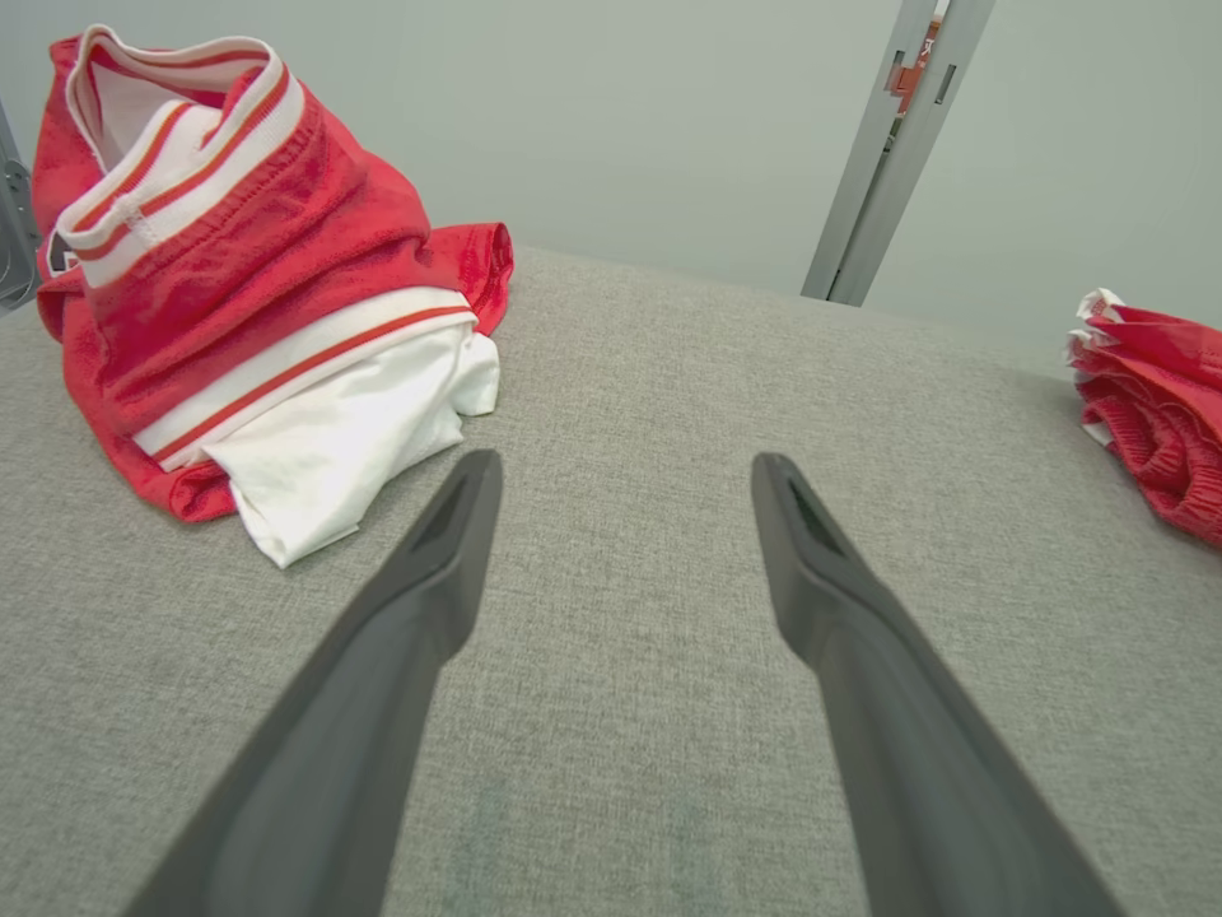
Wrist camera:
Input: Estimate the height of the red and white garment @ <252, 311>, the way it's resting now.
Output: 11.4 centimeters
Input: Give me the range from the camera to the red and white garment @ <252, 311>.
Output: 19.4 centimeters
